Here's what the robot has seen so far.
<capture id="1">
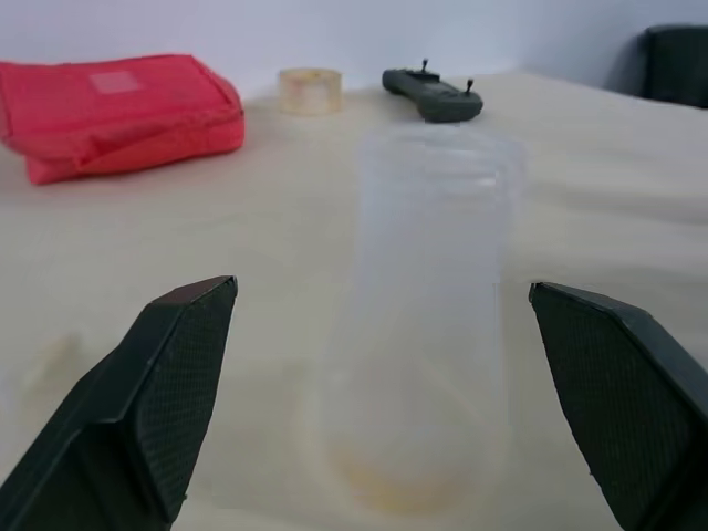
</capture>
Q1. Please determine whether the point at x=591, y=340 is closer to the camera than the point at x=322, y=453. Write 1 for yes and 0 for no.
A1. 1

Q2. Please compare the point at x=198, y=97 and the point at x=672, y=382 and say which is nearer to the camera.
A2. the point at x=672, y=382

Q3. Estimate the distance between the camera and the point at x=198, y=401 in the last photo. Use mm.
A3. approximately 75 mm

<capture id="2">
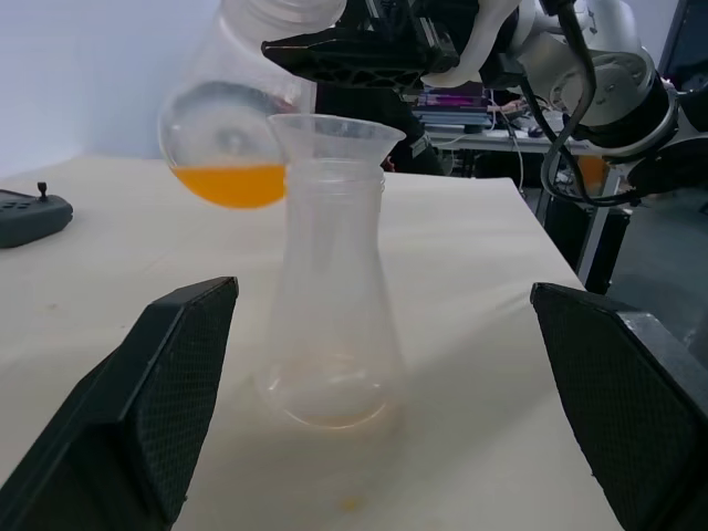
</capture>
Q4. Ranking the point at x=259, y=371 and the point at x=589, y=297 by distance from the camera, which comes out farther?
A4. the point at x=259, y=371

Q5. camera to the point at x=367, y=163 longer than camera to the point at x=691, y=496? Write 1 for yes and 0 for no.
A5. 1

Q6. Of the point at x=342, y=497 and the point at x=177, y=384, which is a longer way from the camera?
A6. the point at x=342, y=497

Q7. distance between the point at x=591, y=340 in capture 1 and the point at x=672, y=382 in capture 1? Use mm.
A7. approximately 18 mm

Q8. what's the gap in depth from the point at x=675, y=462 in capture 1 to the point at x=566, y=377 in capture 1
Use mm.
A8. approximately 26 mm

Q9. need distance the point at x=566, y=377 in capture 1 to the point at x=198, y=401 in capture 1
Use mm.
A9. approximately 69 mm

